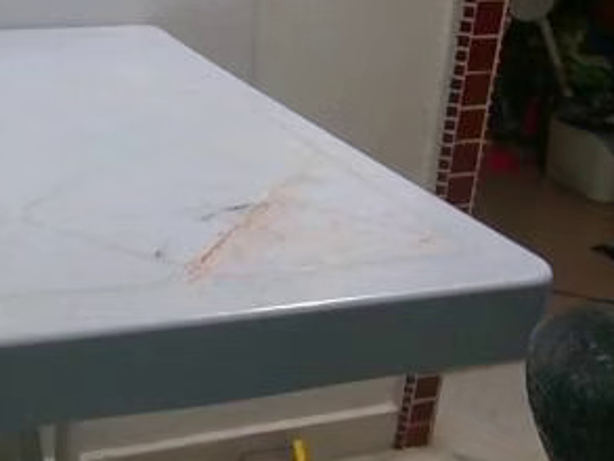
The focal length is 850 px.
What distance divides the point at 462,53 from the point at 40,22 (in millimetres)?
570

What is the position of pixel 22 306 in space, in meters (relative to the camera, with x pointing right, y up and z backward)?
(-0.113, -0.030, -0.325)

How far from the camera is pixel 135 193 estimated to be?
464 mm

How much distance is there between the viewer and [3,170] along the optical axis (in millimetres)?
484

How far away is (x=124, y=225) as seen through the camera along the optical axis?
418 mm

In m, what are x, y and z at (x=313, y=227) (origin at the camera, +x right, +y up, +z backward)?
(0.002, 0.001, -0.436)

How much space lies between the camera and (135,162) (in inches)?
20.46

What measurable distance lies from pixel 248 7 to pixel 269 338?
2.666 ft

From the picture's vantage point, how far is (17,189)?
454 mm

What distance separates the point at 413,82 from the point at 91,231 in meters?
0.878

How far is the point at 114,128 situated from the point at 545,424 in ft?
1.724

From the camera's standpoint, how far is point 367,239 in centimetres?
42.7

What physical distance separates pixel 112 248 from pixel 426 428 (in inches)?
45.16

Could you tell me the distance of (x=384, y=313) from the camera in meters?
0.366

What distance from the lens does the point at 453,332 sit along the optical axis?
0.387 metres

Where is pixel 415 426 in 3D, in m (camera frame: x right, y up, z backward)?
(0.178, -0.329, -1.439)

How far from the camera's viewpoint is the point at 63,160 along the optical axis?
0.514 metres
